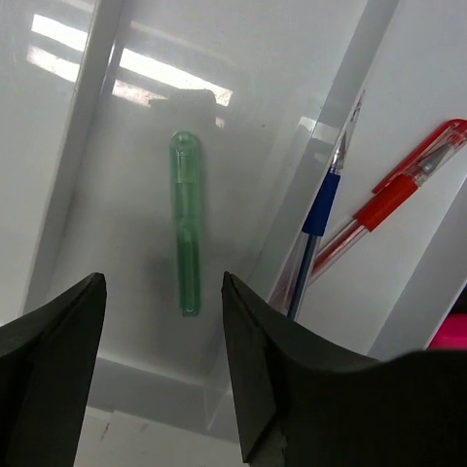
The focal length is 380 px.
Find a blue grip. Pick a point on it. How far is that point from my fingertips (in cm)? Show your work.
Where the fingertips would meet: at (163, 281), depth ~ 14.9 cm
Blue grip: at (316, 221), depth ~ 17.9 cm
Forward = object depth - fingertip depth = 17.9 - 14.9 = 3.0 cm
Right of the fingertips ~ 7.1 cm
Down from the fingertips ~ -2.5 cm
Total distance = sqrt(forward**2 + right**2 + down**2) = sqrt(3.0**2 + 7.1**2 + (-2.5)**2) = 8.1 cm
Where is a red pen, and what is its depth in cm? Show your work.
Location: (454, 133)
Edge pixels: (379, 184), (399, 205)
Apparent span = sqrt((399 - 379)**2 + (205 - 184)**2) = 29 px
Physical span ~ 1.4 cm
Depth = focal length * physical span / apparent span = 380 * 1.4 / 29 = 18.3 cm
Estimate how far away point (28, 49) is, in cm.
17.0
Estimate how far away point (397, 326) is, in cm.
19.9
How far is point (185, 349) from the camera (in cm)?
21.5
